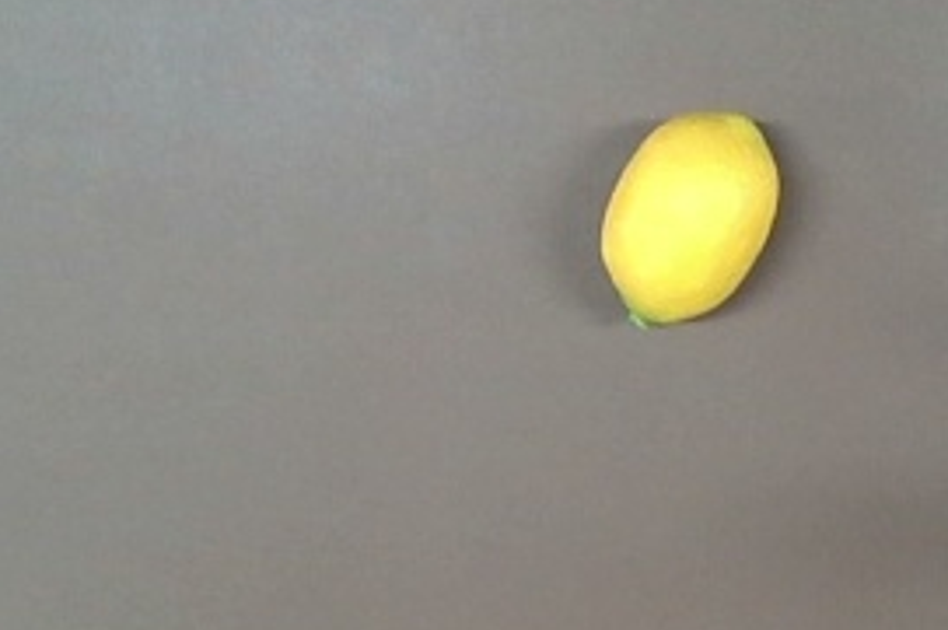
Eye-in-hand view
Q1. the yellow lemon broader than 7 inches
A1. no

